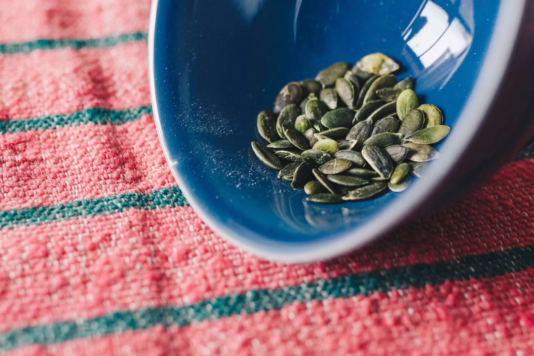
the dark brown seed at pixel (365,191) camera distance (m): 0.147
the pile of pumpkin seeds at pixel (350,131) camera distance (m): 0.164
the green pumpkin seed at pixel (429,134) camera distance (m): 0.155
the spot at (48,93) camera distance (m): 0.190
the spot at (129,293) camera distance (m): 0.137
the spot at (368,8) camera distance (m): 0.182
